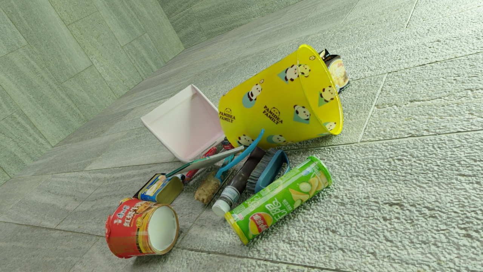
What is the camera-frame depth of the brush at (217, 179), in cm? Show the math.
Opposite edges: (263, 128), (202, 202)
Actual size across the view ≈ 23.1 cm
Size in pixels = √((263 − 202)² + (202 − 128)²) = 96 px
Focal length ≈ 350 px
Depth = focal length × actual size / size in pixels = 350 × 23.1 / 96 = 84.2 cm
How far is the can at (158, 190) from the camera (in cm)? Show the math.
Opposite edges: (134, 196), (183, 185)
Actual size across the view ≈ 14.2 cm
Size in pixels = √((183 − 134)² + (196 − 185)²) = 50 px
Depth = focal length × actual size / size in pixels = 350 × 14.2 / 50 = 99.4 cm
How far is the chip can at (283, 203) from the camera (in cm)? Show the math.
Opposite edges: (232, 230), (325, 165)
Actual size across the view ≈ 22.3 cm
Size in pixels = √((325 − 232)² + (230 − 165)²) = 113 px
Depth = focal length × actual size / size in pixels = 350 × 22.3 / 113 = 69.1 cm
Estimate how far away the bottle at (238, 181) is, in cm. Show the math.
Opposite edges: (263, 149), (215, 214)
Actual size across the view ≈ 18.8 cm
Size in pixels = √((263 − 215)² + (214 − 149)²) = 81 px
Depth = focal length × actual size / size in pixels = 350 × 18.8 / 81 = 81.2 cm
